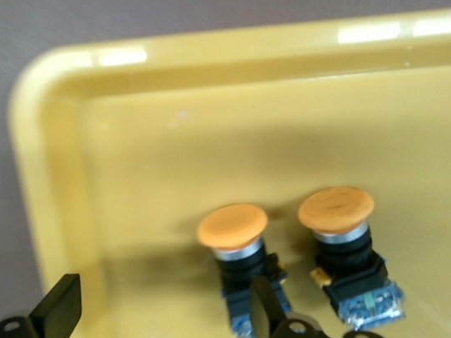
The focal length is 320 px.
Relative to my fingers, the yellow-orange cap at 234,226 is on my right.
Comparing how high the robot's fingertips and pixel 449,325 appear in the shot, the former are higher.
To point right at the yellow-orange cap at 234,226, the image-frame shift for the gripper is up.
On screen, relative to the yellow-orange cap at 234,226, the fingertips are lower.
